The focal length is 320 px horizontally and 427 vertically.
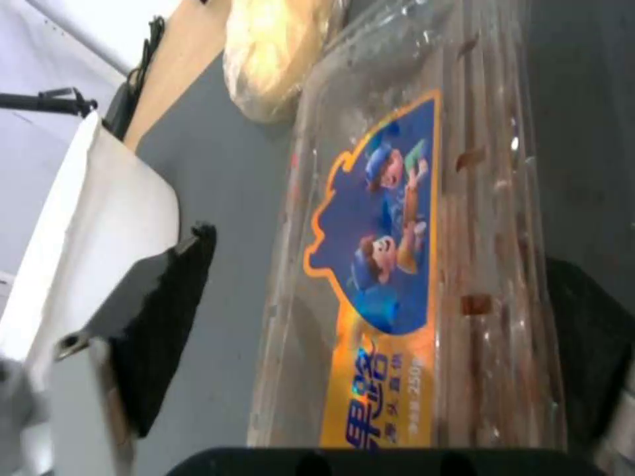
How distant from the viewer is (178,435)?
8.85 inches

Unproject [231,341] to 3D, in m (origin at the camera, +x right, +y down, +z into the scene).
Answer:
(-0.056, 0.051, 0.213)

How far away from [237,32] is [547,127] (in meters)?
0.174

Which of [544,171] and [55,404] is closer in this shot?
[55,404]

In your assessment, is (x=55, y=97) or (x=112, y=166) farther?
(x=55, y=97)

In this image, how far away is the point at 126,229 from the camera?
0.875 feet

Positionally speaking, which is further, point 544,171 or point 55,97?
point 55,97

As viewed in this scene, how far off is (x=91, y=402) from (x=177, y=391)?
199 millimetres

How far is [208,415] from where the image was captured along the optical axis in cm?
20.9

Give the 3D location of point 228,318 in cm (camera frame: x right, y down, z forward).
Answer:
(-6.0, 4.1, 22.2)

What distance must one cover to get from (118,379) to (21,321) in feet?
1.257

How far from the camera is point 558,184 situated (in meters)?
0.113

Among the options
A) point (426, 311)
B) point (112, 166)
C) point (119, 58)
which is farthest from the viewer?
point (119, 58)

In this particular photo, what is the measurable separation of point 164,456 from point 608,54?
29.4 centimetres

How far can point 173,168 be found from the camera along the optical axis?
0.369m

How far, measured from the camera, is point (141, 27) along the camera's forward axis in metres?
0.746

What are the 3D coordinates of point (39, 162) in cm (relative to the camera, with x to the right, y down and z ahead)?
(-76.5, -15.9, 88.8)

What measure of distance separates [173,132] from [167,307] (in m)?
0.366

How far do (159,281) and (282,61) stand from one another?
146 mm

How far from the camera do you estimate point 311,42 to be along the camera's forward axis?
0.198 meters

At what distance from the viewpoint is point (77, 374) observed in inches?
2.48

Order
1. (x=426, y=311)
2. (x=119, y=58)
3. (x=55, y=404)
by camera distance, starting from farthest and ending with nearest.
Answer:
(x=119, y=58), (x=426, y=311), (x=55, y=404)

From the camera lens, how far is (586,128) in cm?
11.2
